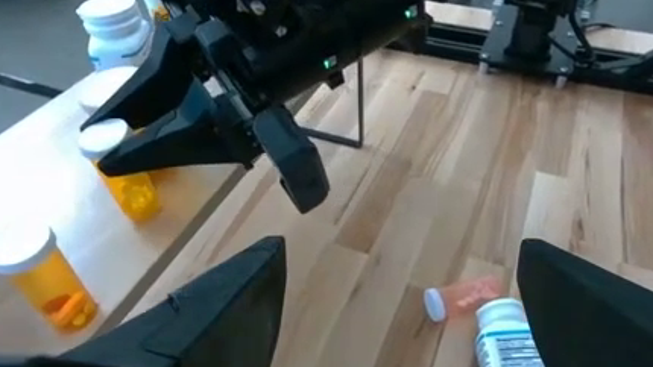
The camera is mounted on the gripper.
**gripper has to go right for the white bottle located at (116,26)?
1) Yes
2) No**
2)

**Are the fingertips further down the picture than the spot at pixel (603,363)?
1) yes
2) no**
2)

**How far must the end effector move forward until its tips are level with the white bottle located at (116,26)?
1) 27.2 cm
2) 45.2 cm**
1)

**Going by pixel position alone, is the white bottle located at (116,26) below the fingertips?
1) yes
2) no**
2)

